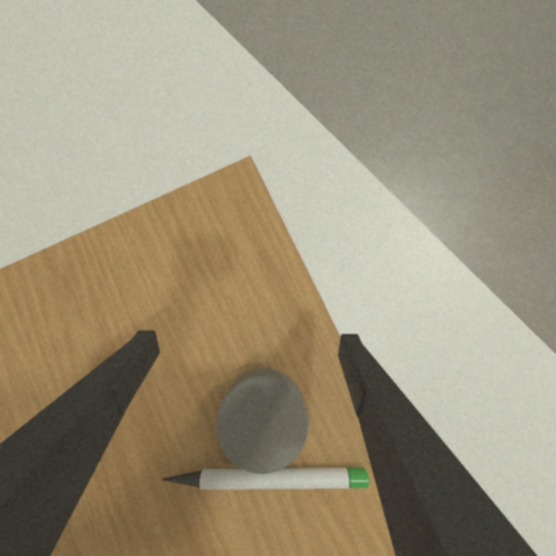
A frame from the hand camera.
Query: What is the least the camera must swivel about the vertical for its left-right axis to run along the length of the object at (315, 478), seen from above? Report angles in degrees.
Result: 0
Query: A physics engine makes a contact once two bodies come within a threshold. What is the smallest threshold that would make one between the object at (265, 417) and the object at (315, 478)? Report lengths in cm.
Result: 0.7
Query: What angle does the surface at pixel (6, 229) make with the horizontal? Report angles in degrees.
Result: 0
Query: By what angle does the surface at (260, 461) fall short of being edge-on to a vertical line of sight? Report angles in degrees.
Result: 90
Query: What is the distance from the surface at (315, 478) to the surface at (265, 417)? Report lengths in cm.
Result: 4.7
